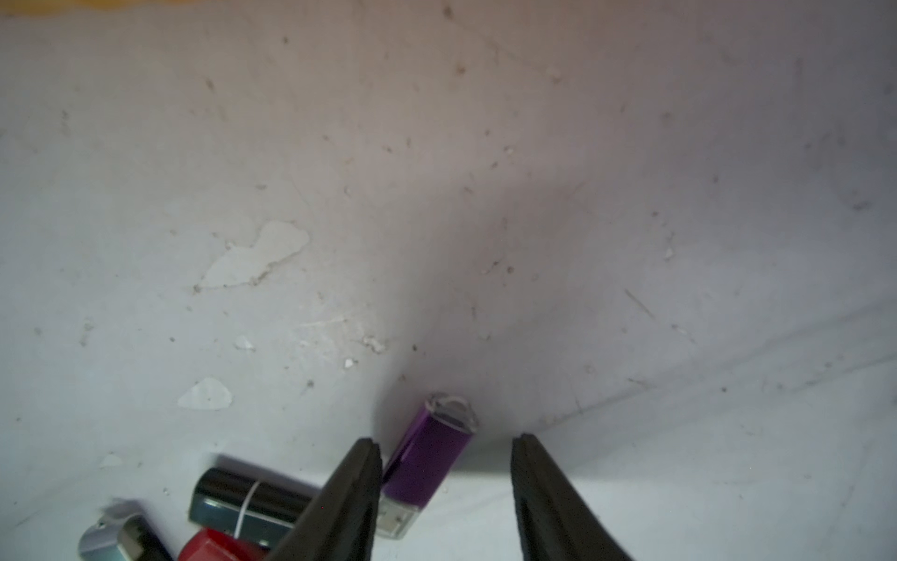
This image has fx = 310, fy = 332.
Prompt: Where is the purple flash drive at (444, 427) vertically relative to where my hand is pointing, in the wrist camera image?
Response: 1 cm up.

Prompt: Compute the depth of the purple flash drive in camera coordinates.
Response: 9 cm.

